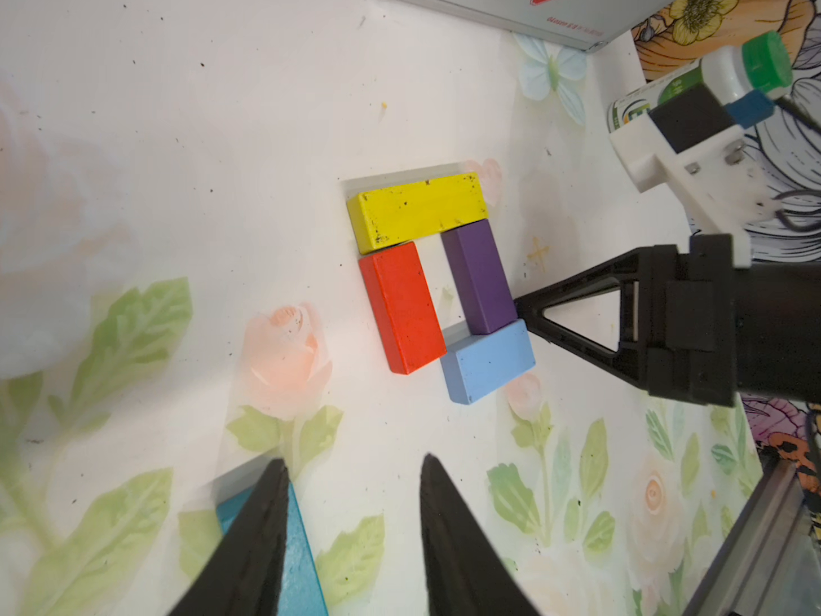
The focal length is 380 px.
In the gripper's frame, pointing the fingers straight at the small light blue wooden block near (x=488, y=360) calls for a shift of 75 millimeters right and 55 millimeters down.
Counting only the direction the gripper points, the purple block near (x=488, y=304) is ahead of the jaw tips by 129 millimeters.
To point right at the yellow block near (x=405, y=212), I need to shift 26 millimeters right and 19 millimeters up.
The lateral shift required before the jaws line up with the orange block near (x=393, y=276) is 19 millimeters right.
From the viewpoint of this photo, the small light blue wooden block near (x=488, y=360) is 218 millimeters away.
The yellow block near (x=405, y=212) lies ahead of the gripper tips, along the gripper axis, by 136 millimeters.
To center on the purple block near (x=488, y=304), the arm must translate right.
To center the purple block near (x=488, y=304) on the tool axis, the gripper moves 77 millimeters right and 31 millimeters down.
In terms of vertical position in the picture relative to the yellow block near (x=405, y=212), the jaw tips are further down.
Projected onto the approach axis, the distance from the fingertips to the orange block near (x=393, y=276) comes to 111 millimeters.
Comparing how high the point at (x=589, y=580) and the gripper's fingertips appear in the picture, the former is lower.
